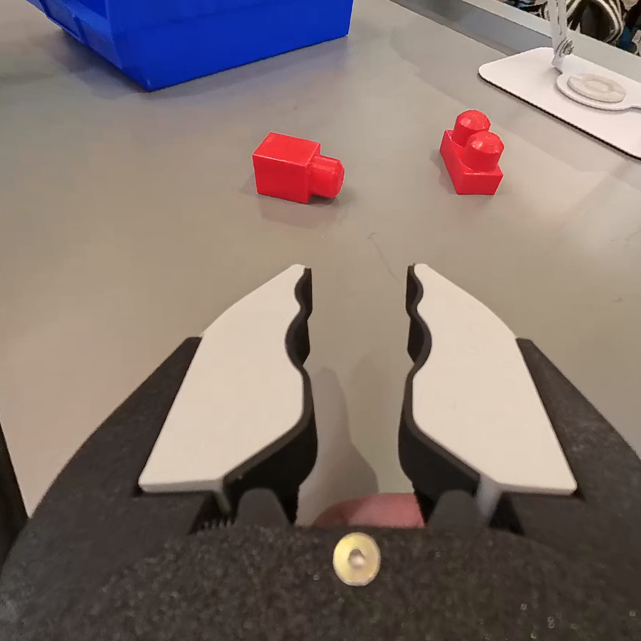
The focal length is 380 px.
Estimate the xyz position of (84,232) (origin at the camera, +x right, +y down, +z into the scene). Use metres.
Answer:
(-0.145, -0.056, 0.252)

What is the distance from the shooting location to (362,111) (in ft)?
1.141

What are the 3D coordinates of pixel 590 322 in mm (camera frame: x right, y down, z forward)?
(164, 1, 211)

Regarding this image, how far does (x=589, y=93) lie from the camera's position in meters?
0.358

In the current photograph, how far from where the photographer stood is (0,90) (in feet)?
1.146

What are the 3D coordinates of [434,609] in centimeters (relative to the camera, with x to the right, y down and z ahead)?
(1.4, 3.4, 4.6)

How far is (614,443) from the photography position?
2.53 inches

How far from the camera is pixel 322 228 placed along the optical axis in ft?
0.843

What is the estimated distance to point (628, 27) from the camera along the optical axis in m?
1.746

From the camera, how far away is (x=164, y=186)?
280mm

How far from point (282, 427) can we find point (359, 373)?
125mm

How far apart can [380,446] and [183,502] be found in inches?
4.93

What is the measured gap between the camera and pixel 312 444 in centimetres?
7.9

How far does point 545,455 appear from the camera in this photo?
6.4cm
